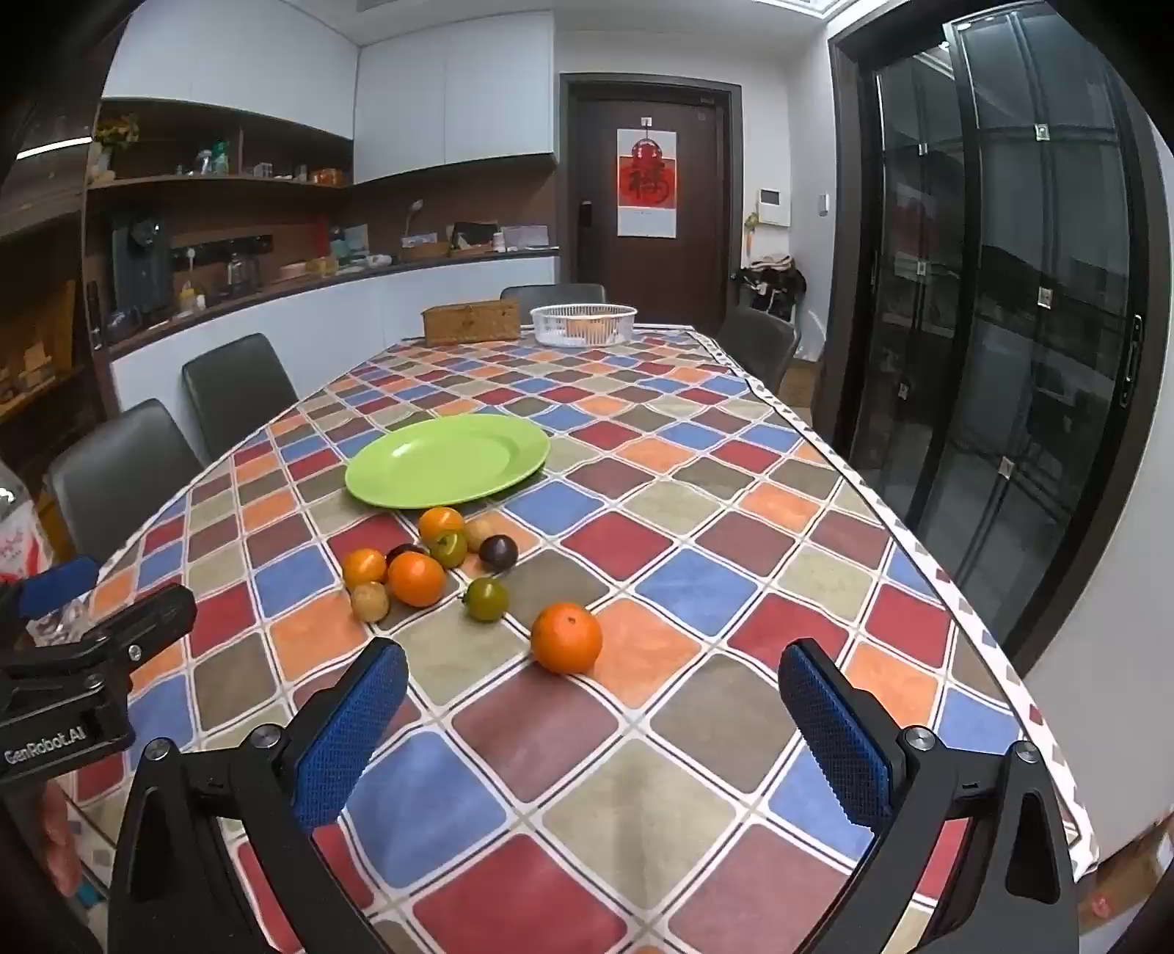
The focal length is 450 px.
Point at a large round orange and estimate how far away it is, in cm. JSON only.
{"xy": [564, 634], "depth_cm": 23.7}
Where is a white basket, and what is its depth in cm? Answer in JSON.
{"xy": [560, 326], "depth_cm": 96.6}
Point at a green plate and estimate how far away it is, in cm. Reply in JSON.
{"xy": [442, 461], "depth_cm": 47.2}
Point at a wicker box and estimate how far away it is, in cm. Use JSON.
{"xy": [478, 319], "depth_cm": 106.9}
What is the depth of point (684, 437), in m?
0.540
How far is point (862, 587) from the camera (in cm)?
30.2
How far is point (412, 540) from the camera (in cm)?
35.7
